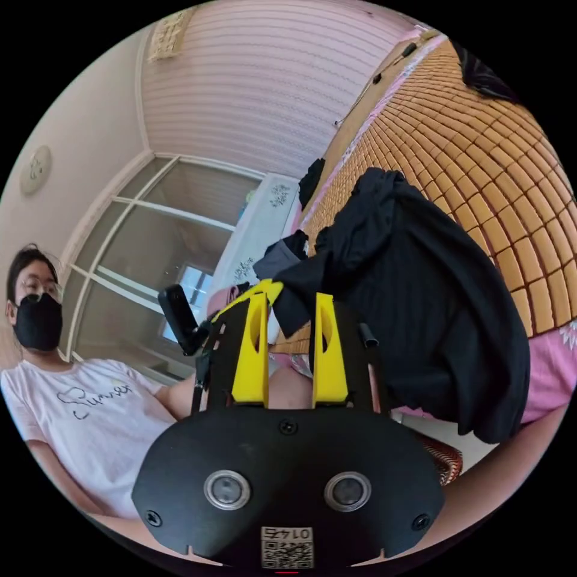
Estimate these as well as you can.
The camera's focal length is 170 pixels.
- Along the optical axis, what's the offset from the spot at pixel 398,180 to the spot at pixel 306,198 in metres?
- 1.06 m
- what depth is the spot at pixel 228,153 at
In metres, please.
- 1.50 m
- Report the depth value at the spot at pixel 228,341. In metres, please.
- 0.08 m
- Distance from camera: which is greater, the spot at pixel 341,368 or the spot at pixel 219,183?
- The spot at pixel 219,183
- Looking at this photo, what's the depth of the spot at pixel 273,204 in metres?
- 1.51 m
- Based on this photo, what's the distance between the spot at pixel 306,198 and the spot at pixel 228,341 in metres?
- 1.47 m
